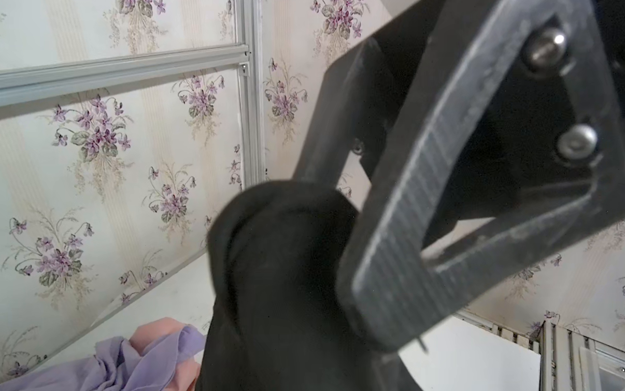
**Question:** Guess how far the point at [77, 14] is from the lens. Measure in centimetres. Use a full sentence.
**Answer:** The distance between the lens and the point at [77, 14] is 55.3 centimetres.

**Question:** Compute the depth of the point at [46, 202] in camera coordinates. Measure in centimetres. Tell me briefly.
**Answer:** The point at [46, 202] is at a depth of 58.5 centimetres.

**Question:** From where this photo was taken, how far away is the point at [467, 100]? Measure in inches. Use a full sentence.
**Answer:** The camera is separated from the point at [467, 100] by 2.4 inches.

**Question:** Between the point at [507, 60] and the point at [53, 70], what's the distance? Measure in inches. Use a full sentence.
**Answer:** The vector from the point at [507, 60] to the point at [53, 70] has a length of 23.1 inches.

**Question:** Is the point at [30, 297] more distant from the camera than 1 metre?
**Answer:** Nope

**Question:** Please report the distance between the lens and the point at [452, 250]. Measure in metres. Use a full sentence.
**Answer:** Relative to the camera, the point at [452, 250] sits at a depth of 0.064 metres.

